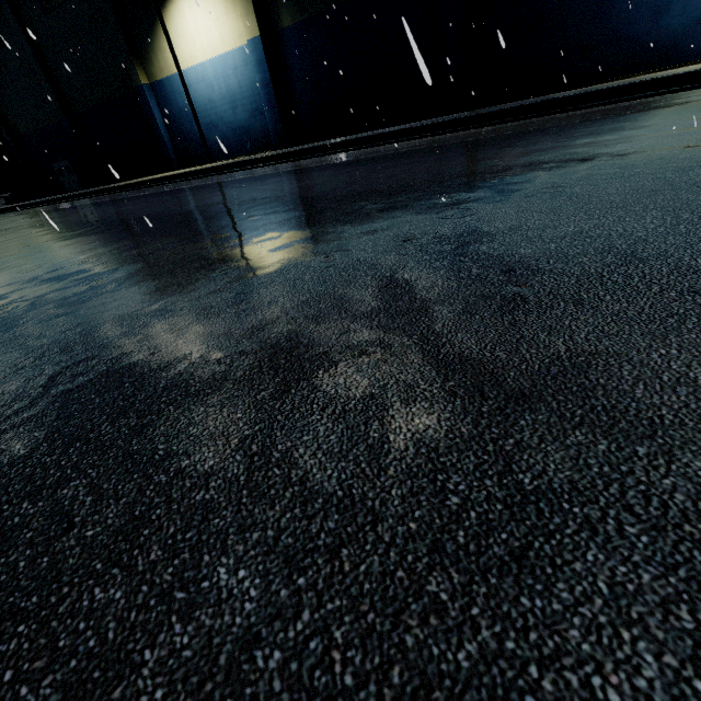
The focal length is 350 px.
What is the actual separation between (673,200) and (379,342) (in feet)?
5.53

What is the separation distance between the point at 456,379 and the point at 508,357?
0.52 ft

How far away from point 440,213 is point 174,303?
1674 mm

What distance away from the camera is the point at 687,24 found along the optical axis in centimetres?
1205

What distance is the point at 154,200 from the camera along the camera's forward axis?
7664mm

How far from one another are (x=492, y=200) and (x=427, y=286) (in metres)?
1.33

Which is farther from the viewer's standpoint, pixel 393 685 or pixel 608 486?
pixel 608 486

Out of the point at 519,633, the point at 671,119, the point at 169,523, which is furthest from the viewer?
the point at 671,119

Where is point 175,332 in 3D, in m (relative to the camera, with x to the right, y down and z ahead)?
(-0.71, -0.07, 1.42)

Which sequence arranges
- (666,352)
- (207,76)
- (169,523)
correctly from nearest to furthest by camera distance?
(169,523) < (666,352) < (207,76)

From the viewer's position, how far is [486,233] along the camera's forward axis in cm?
175

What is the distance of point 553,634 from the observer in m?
0.43

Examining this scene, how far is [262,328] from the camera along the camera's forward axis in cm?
131

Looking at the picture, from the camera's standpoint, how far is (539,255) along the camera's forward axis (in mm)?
1401

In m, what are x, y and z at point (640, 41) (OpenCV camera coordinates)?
(10.51, -11.22, 12.71)

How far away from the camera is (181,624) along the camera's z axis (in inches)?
20.3

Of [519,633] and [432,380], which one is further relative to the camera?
[432,380]

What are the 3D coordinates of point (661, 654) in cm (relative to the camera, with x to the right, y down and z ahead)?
(35, 35, 40)

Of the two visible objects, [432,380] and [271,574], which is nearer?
[271,574]

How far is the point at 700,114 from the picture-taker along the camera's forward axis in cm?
375

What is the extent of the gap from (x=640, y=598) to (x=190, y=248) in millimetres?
3059

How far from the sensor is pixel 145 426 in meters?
0.93

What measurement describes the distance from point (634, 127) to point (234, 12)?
22805 millimetres
